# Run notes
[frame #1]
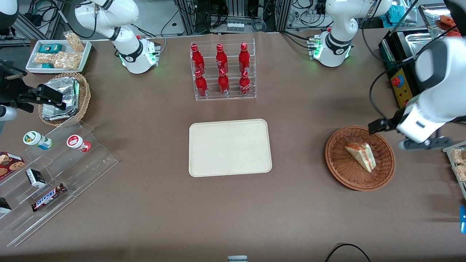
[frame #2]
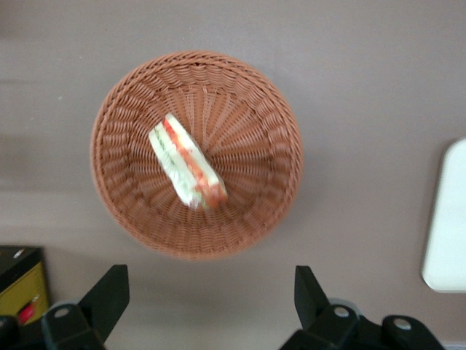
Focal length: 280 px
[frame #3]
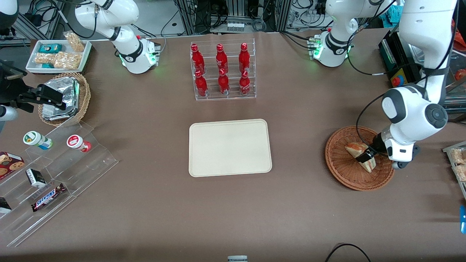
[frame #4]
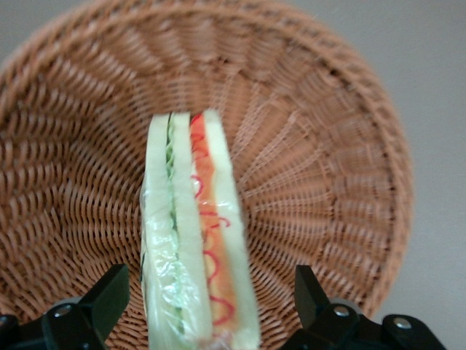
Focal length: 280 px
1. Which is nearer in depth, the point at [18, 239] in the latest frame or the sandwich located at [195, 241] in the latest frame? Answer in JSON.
{"value": "sandwich located at [195, 241] in the latest frame"}
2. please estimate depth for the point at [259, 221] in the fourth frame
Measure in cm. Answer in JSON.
{"value_cm": 23.3}
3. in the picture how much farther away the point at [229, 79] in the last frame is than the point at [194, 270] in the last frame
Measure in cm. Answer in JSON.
{"value_cm": 7.5}
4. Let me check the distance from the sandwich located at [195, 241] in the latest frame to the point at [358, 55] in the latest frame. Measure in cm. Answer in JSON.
{"value_cm": 14.5}
